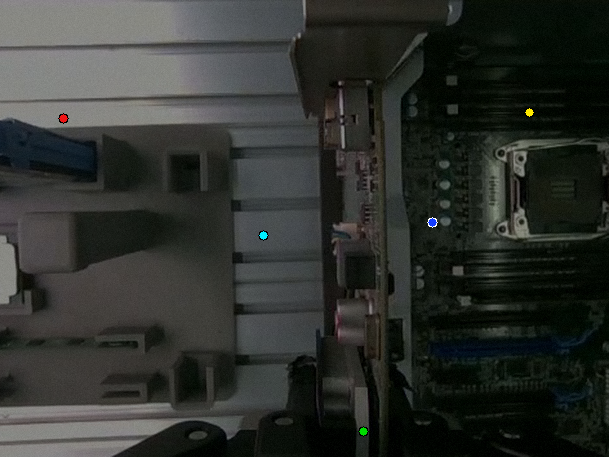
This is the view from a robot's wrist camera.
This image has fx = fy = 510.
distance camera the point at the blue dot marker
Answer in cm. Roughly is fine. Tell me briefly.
It's 37 centimetres away.
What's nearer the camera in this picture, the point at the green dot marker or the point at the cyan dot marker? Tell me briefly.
The point at the green dot marker is closest.
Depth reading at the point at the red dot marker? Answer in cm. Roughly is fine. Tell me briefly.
About 39 centimetres.
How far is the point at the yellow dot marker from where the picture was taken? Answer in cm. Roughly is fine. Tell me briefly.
It's 36 centimetres away.
